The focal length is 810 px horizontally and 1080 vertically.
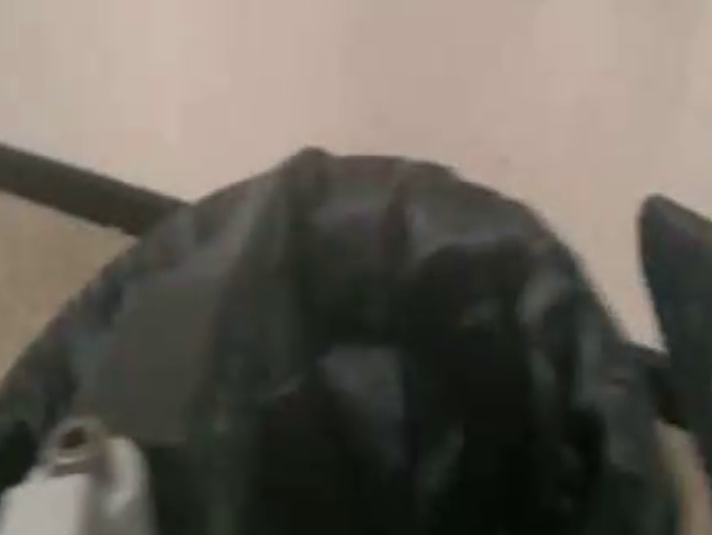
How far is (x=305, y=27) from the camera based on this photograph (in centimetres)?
64.0

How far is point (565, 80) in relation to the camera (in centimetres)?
55.8

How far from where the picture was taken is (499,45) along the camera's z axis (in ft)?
1.86

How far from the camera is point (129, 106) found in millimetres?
796

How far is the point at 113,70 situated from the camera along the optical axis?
0.78 metres

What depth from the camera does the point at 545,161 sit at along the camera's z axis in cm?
60.2

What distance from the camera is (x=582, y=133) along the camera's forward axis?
57.5 centimetres
